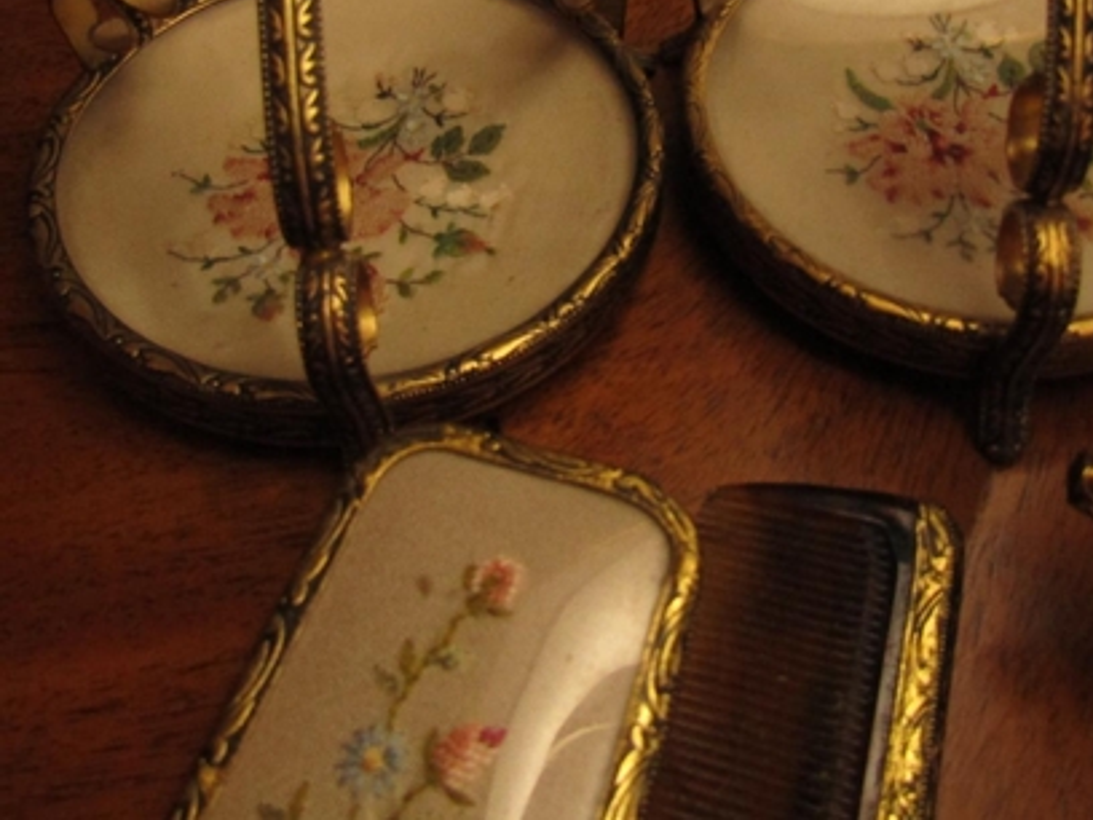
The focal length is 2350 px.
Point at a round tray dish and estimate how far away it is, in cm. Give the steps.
Position in the image: (429, 170)
Opposite edges: (38, 250), (660, 143)
Size in the image = √((660 - 38)² + (250 - 143)²) = 631 px
Actual size ≈ 10.3 cm
Distance = focal length × actual size / size in the image = 2350 × 10.3 / 631 = 38.4 cm
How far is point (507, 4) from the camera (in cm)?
41.3
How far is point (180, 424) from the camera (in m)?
0.364
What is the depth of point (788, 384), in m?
0.373
